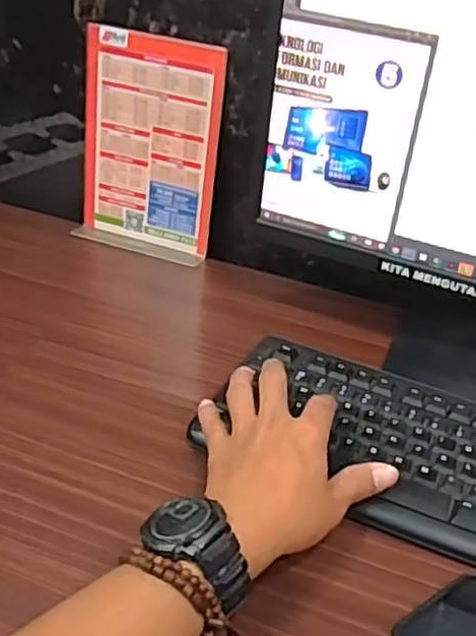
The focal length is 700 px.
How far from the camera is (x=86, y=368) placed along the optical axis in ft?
1.951

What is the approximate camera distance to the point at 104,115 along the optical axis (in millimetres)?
756

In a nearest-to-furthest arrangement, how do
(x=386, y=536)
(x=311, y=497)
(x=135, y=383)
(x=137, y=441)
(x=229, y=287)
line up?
(x=311, y=497), (x=386, y=536), (x=137, y=441), (x=135, y=383), (x=229, y=287)

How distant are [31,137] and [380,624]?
666 mm

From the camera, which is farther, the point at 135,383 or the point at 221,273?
the point at 221,273

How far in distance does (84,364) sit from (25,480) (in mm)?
148

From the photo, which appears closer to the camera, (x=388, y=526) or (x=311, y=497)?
(x=311, y=497)

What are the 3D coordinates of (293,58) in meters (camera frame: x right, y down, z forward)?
(0.045, -0.204, 0.566)

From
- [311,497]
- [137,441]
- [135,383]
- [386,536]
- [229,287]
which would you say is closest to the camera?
[311,497]

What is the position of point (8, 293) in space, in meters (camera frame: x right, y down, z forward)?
(-0.219, -0.022, 0.682)

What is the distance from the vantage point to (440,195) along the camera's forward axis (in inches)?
22.13

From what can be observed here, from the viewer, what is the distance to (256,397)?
47.5 centimetres

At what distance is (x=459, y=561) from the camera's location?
1.402 feet

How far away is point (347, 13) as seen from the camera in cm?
53.5

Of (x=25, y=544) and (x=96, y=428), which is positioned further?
(x=96, y=428)

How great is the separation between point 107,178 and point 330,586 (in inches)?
20.58

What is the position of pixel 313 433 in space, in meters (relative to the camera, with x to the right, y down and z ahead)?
(0.048, 0.074, 0.436)

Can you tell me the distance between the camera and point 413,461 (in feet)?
1.595

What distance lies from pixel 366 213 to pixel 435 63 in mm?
128

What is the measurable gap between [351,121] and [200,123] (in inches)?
8.01

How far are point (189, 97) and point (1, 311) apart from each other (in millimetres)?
279

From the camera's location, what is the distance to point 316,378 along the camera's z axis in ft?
1.847

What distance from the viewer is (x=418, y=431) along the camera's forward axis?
1.685 ft
